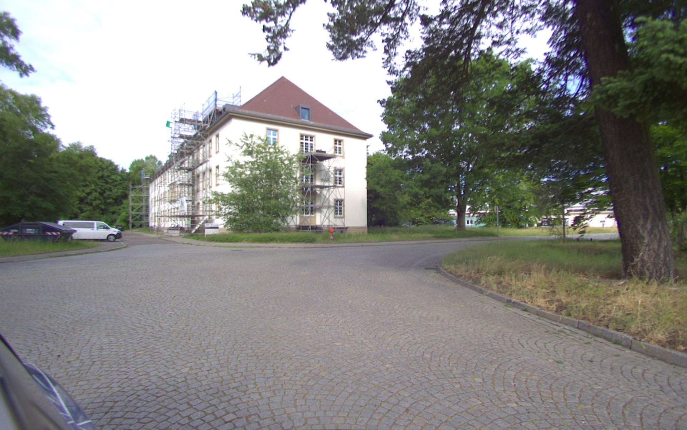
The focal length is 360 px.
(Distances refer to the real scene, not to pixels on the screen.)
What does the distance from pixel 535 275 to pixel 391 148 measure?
91.6 feet

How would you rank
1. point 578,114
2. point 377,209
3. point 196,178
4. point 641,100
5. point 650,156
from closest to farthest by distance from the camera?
point 641,100 < point 650,156 < point 578,114 < point 196,178 < point 377,209

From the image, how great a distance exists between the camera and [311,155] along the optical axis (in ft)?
120

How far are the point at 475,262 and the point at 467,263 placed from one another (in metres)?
0.86

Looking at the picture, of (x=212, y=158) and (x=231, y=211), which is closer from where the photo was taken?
(x=231, y=211)

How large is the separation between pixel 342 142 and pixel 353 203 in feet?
23.5

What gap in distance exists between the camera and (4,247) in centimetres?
1878

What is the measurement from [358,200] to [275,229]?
14.8 metres

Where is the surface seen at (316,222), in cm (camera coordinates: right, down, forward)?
(-242, 94, 4006)

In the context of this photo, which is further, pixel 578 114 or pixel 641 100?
pixel 578 114

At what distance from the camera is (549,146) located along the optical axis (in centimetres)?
718

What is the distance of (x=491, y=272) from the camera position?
8.54m

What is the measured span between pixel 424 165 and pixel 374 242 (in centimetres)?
1267

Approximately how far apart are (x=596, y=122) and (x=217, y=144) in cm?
3827

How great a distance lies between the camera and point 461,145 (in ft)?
111

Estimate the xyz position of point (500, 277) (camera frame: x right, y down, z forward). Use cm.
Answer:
(369, 142, 812)

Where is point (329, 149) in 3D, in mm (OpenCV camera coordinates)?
(-978, -7201, 41291)

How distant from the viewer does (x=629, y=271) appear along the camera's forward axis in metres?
6.29

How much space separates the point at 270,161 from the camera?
3025 cm

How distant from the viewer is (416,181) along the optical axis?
33633 millimetres

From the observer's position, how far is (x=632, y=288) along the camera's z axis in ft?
18.0

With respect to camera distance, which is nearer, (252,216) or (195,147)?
(252,216)

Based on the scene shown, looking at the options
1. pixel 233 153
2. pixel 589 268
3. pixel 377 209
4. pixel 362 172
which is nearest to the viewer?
pixel 589 268
